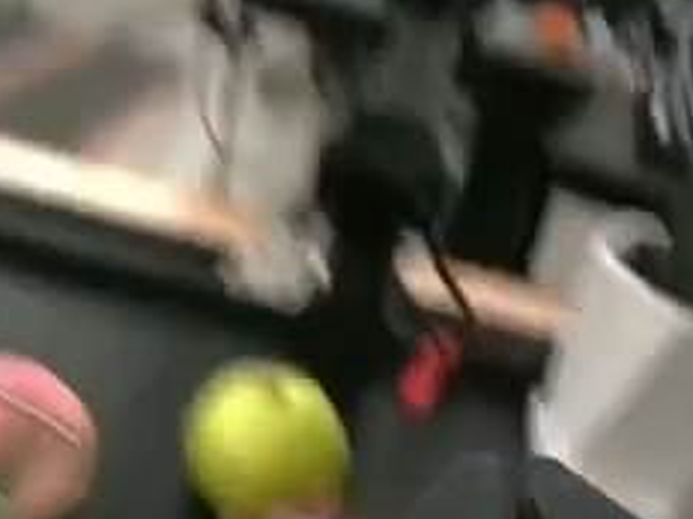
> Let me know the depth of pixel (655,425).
Looking through the camera, pixel (655,425) is about 48.7 centimeters away.
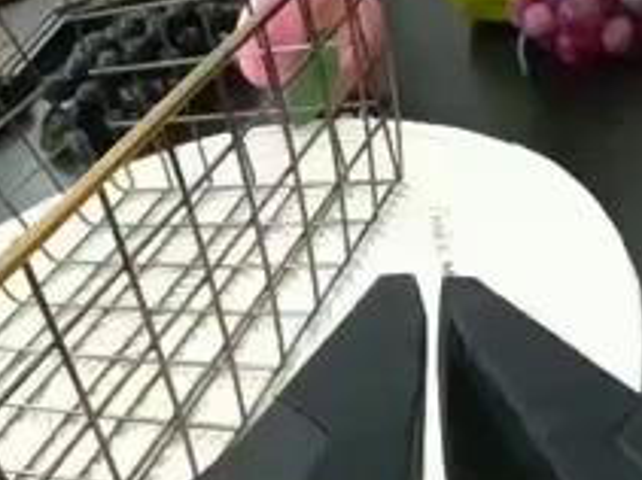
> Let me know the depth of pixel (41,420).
Looking through the camera, pixel (41,420) is about 32.9 centimeters away.
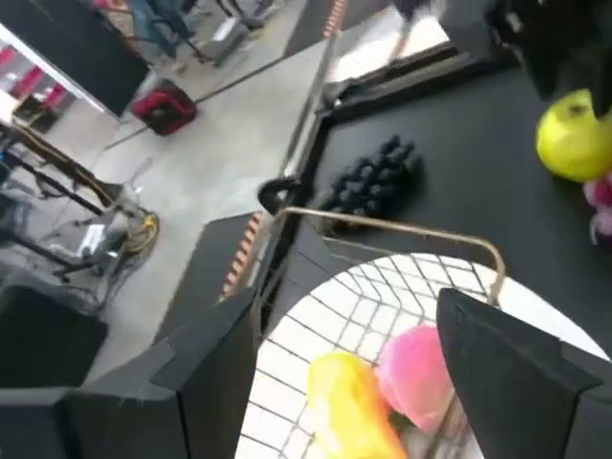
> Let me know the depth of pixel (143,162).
Looking through the camera, pixel (143,162) is about 387.4 centimeters away.
